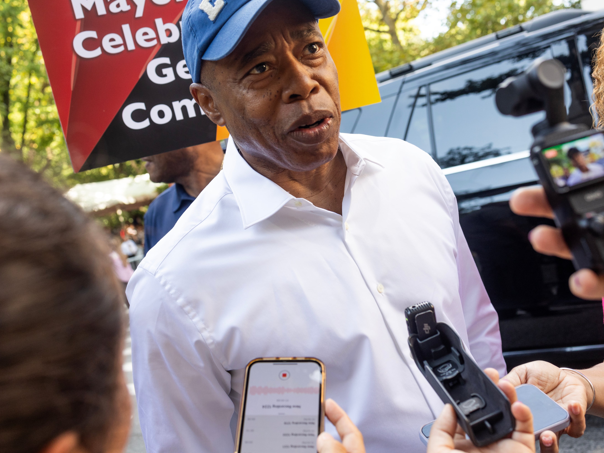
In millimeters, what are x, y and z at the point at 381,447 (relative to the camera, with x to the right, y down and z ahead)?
(223, 622, 1491)

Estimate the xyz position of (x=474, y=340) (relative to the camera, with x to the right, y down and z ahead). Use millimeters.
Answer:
(609, 401, 1875)

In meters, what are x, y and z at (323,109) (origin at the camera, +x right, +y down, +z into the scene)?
(0.07, -0.37, 1.66)

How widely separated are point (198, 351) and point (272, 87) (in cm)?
83

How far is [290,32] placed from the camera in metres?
1.64

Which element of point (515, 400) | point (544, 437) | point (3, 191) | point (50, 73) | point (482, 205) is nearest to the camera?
point (3, 191)

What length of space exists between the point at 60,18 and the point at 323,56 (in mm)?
1126

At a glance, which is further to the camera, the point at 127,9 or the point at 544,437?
the point at 127,9

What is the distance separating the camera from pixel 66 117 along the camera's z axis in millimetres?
2120

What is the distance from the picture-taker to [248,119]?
1.69 m

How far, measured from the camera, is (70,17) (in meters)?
2.09

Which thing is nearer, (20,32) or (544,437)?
(544,437)

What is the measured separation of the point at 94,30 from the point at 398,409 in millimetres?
1832

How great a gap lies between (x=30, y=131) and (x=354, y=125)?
40.1 ft

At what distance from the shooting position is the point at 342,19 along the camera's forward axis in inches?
93.0

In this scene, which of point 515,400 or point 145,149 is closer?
point 515,400

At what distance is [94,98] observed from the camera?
215 cm

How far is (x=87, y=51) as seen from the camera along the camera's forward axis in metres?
2.12

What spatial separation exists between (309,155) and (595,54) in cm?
184

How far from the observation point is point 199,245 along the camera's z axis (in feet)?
5.14

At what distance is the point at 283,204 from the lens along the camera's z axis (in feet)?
5.19

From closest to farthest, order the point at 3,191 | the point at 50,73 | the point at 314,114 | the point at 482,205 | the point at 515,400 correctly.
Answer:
the point at 3,191 → the point at 515,400 → the point at 314,114 → the point at 50,73 → the point at 482,205

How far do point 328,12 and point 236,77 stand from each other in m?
0.37
